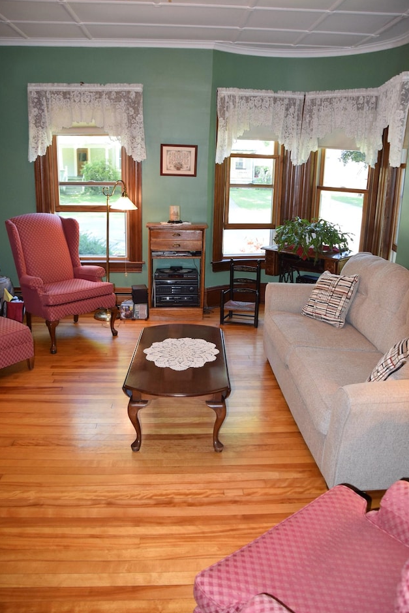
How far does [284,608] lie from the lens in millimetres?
1385

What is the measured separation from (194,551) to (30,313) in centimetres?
318

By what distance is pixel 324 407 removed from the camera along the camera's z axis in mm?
2782

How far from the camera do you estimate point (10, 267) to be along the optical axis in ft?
20.1

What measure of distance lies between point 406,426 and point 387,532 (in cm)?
74

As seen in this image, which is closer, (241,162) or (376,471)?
(376,471)

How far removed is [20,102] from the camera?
571 cm

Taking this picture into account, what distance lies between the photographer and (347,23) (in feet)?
15.4

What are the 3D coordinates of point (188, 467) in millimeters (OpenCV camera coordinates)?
(-89, 921, 3033)

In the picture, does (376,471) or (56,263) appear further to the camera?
(56,263)

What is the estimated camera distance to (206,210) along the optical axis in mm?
6031

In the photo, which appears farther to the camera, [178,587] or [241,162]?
[241,162]

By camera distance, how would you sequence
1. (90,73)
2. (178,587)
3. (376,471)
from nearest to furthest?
(178,587) → (376,471) → (90,73)

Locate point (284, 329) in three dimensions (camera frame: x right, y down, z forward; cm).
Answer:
(60, 17, 394)

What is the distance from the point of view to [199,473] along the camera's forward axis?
298cm

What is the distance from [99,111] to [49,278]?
76.5 inches

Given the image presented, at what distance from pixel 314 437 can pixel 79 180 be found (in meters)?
4.28

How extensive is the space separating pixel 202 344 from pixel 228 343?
4.43 feet

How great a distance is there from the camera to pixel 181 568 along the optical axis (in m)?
2.29

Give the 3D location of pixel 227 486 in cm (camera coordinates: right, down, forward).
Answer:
(13, 97, 286)

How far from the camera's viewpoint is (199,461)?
310cm

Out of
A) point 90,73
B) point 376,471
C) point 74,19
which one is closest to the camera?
point 376,471

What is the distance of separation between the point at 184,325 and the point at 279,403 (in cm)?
95
